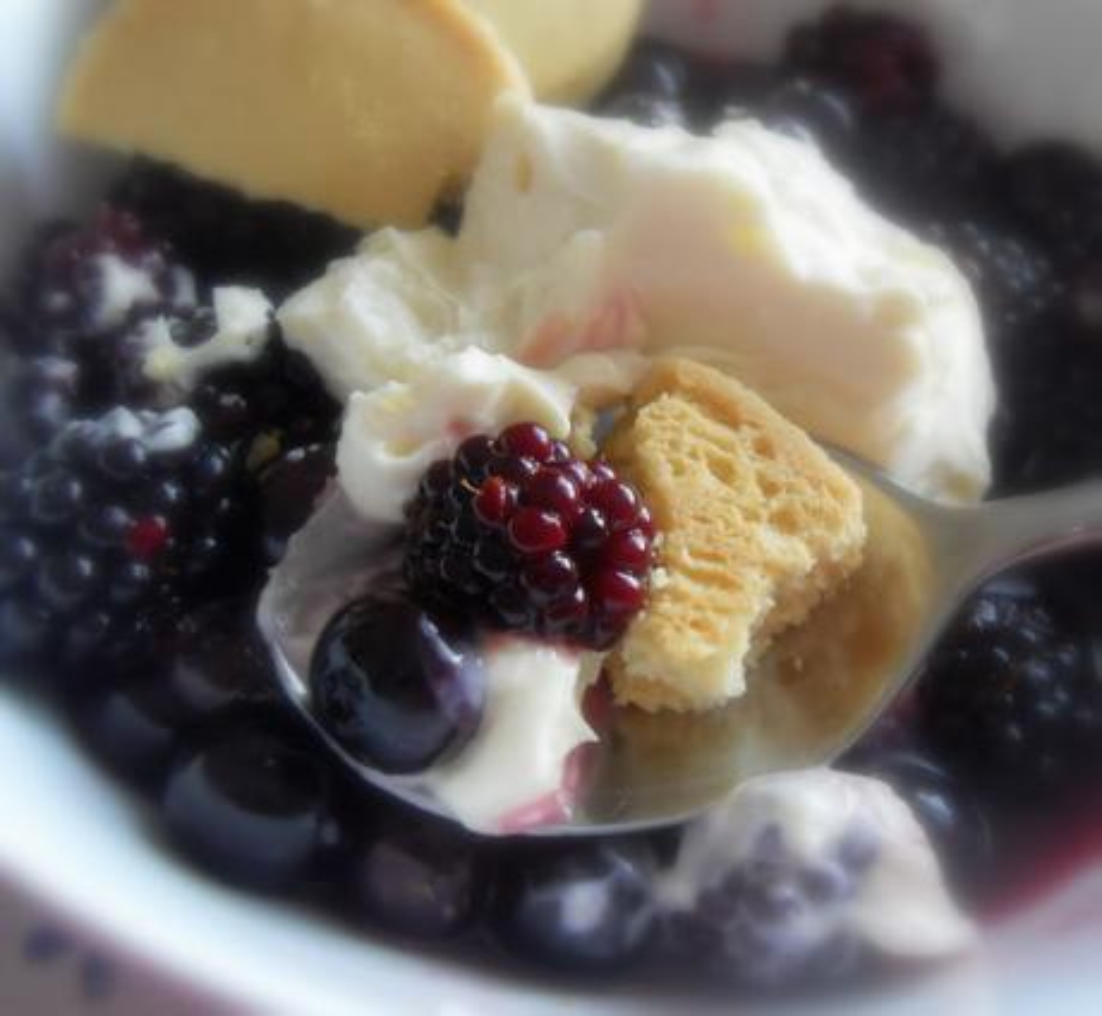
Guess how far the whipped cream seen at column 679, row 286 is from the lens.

21.0 centimeters

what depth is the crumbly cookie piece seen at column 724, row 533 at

19.7 centimeters

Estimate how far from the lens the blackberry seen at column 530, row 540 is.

18.3 centimeters

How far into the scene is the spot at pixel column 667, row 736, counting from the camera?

19.9 centimeters

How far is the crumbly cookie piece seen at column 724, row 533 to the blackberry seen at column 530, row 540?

2.2 centimeters

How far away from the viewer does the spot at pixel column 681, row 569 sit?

19.4 centimeters

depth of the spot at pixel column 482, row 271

21.7 centimeters

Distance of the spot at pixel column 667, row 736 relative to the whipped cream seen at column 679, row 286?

4.1 centimeters

